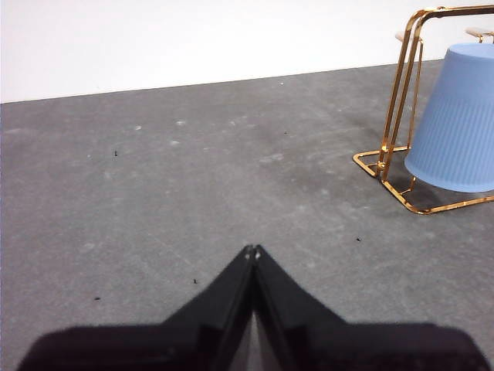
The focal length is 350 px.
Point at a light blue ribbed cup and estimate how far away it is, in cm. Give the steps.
Position in the image: (450, 156)
Edge pixels: (449, 48), (449, 188)
Size in pixels = 188 − 48 = 140 px
Physical size ≈ 11.3 cm
Distance from the camera = focal length × physical size / size in pixels = 350 × 11.3 / 140 = 28.3 cm
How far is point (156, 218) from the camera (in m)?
0.34
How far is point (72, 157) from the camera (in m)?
0.45
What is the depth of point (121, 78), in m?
0.66
